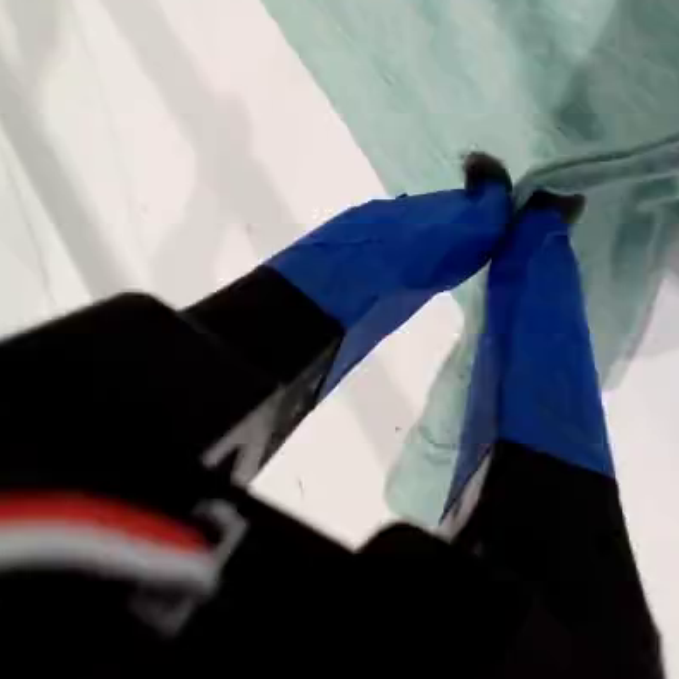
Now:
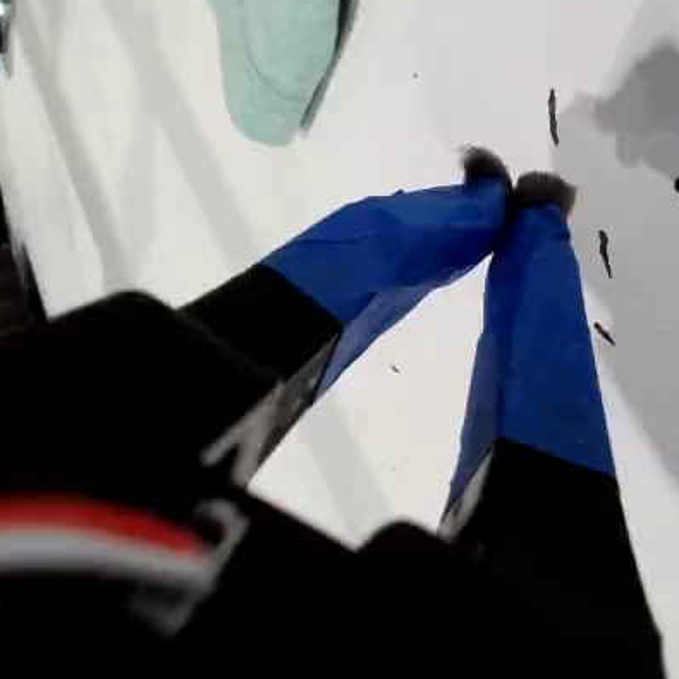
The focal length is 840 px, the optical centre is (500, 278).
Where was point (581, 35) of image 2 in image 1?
out of view
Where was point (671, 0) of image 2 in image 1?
out of view
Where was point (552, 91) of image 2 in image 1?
out of view
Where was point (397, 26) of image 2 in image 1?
out of view
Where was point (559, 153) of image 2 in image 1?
out of view
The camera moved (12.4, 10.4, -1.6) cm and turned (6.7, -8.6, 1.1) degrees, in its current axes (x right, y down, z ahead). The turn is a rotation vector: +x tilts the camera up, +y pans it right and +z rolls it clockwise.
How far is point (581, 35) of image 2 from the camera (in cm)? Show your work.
Same point in image 1: out of view, so can't triangulate
Depth by eye ≈ 18.5 cm
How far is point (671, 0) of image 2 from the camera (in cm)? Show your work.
Same point in image 1: out of view, so can't triangulate
Depth by eye ≈ 16.6 cm
